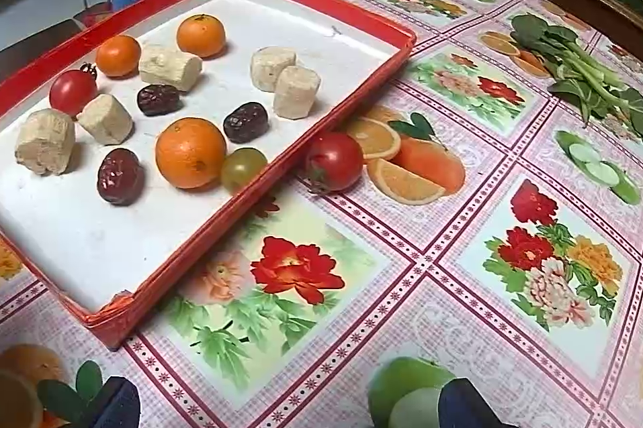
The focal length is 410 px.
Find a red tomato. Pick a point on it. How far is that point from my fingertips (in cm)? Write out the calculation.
Where the fingertips would meet: at (288, 382), depth ~ 12.9 cm
Red tomato: at (334, 155), depth ~ 19.7 cm
Ahead = object depth - fingertip depth = 19.7 - 12.9 = 6.8 cm
Right of the fingertips ~ 2.4 cm
Down from the fingertips ~ -9.2 cm
Distance = sqrt(ahead**2 + right**2 + down**2) = sqrt(6.8**2 + 2.4**2 + (-9.2)**2) = 11.7 cm
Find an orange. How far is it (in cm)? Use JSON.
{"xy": [189, 149], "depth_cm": 18.7}
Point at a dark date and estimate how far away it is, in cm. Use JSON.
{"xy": [121, 177], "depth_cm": 19.0}
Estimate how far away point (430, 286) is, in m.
0.187
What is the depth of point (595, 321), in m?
0.178
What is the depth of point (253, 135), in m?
0.227
